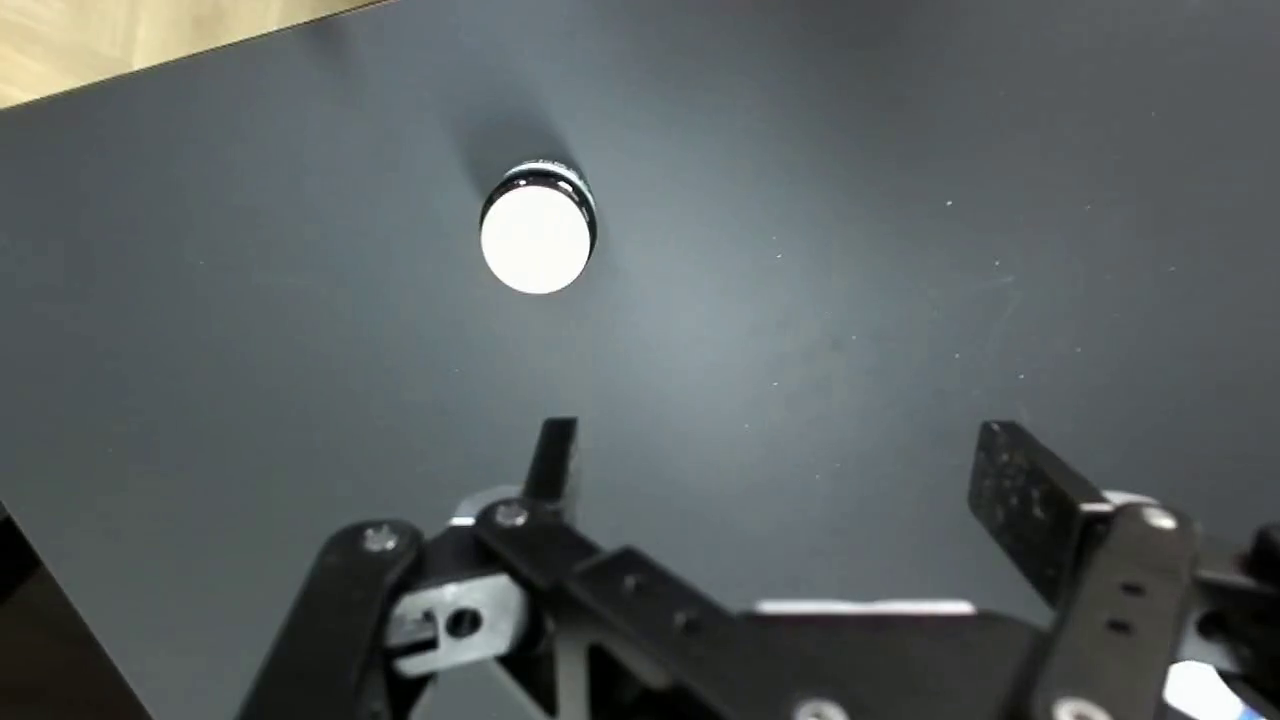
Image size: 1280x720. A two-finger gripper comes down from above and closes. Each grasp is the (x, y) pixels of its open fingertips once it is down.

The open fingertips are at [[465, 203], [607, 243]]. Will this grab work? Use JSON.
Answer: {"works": true}

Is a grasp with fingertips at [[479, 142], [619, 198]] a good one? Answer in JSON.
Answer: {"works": false, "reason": "slips"}

